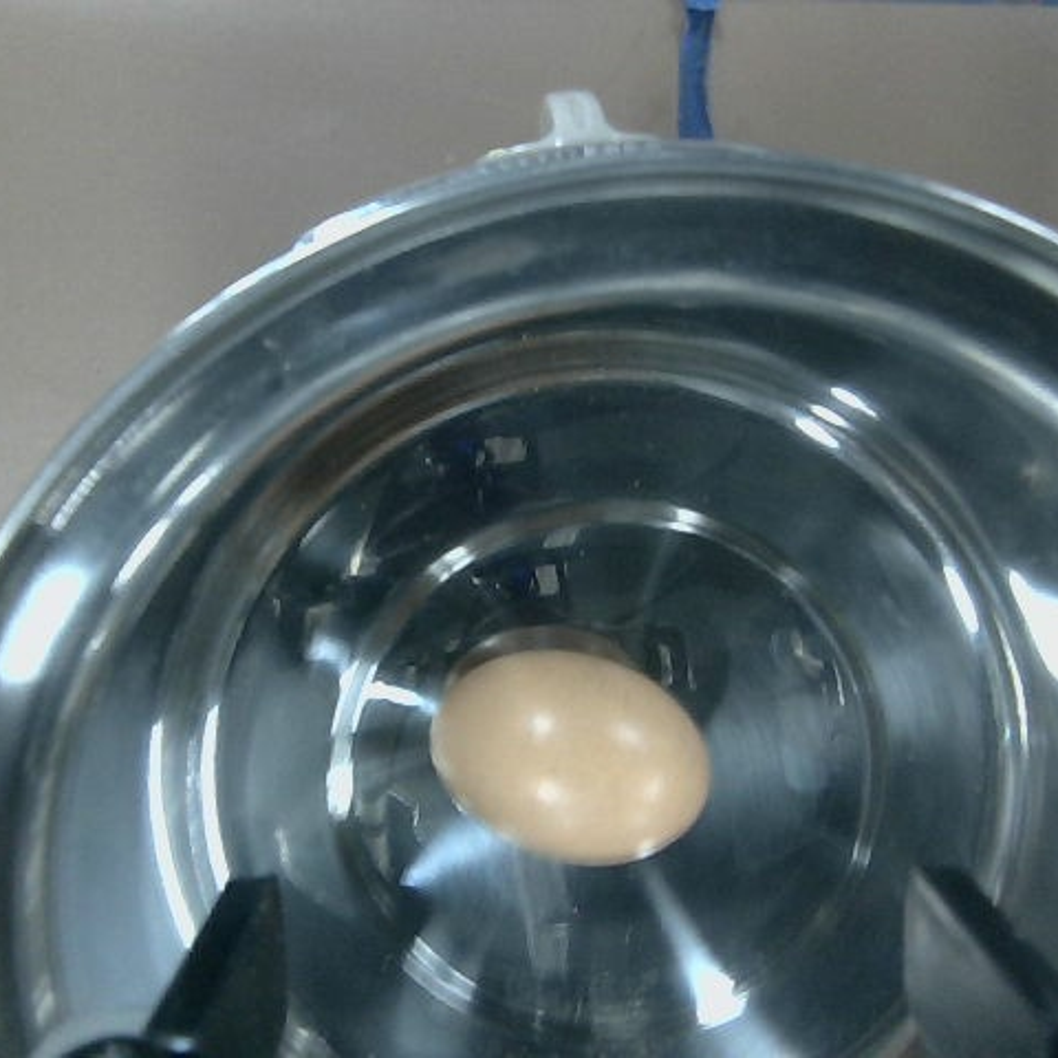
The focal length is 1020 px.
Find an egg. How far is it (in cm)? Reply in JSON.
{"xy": [563, 748], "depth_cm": 21.2}
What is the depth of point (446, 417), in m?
0.214
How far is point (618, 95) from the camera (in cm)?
28.2
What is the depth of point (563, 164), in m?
0.155
